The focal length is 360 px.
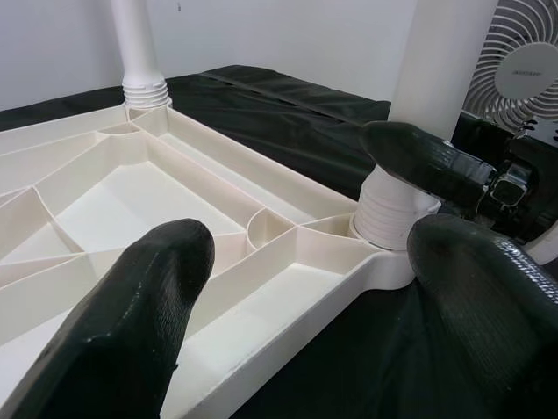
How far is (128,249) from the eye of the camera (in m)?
0.077

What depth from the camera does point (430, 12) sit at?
165 millimetres

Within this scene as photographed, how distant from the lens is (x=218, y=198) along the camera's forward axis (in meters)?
0.278

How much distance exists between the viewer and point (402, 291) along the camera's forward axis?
22.0 cm

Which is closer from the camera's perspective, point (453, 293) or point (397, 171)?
point (453, 293)

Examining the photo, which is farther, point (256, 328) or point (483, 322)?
point (256, 328)

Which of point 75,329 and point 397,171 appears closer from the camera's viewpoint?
point 75,329

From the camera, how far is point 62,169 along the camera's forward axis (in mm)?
278

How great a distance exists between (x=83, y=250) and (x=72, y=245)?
1.3 centimetres

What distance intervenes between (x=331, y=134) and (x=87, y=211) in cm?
27.0

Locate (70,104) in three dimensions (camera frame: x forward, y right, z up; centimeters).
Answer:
(45.6, -26.6, 13.4)

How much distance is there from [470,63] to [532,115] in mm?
395

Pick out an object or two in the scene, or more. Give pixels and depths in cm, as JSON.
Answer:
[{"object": "threaded socket", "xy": [393, 214], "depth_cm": 20.7}]

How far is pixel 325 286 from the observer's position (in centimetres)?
21.1

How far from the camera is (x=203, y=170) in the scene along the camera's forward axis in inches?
11.23

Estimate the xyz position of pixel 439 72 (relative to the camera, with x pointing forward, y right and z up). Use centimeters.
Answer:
(17.1, 7.8, 6.6)

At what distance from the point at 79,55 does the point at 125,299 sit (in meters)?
0.518

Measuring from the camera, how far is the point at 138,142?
1.098 ft
